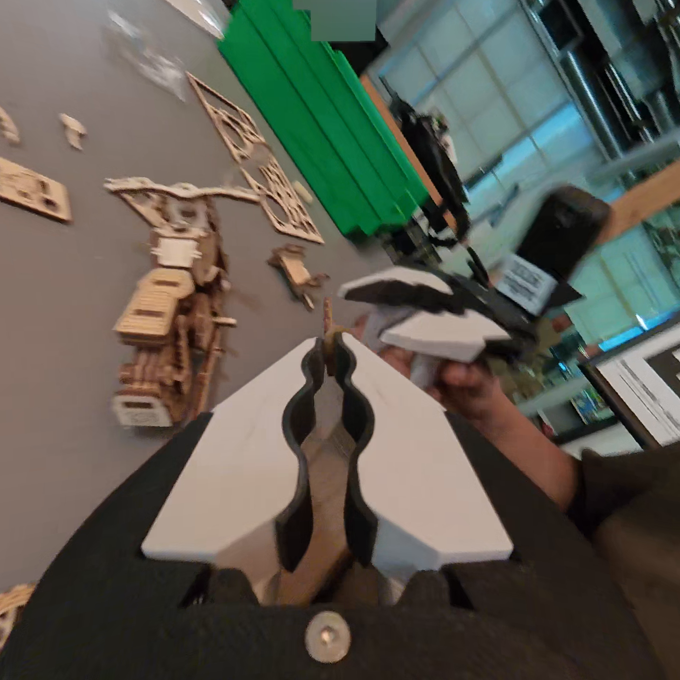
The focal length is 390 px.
Question: camera to the motorcycle seen at [173, 313] distance pls
Measure in centimetres. Reply in plain English.
Answer: Looks like 13.2cm.

Question: Please tell me whether pixel [584, 420] or pixel [223, 388] is farther from the camera. Reply in plain English.
Answer: Looks like pixel [584, 420].

Question: What's the length of the vector from the motorcycle seen at [173, 313] to pixel [289, 520]? Measure in centimetres. Reply in plain English.
Answer: Roughly 9.0cm in a straight line.

Question: Which is closer to the camera if you compare pixel [69, 354] and pixel [289, 520]? Reply in plain English.
Answer: Looks like pixel [289, 520].

